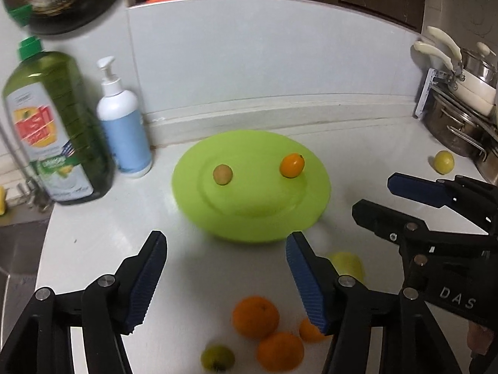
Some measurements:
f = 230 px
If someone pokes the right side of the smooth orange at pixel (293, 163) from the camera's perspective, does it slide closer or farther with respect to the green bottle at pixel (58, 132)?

closer

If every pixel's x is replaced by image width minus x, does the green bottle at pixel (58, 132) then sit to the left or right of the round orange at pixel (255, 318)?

right

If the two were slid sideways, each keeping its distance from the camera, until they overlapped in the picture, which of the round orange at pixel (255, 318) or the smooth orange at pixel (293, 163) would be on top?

the round orange

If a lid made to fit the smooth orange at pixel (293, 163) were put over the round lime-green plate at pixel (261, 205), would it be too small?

yes

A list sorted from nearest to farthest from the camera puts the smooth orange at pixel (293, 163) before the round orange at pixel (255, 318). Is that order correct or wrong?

wrong

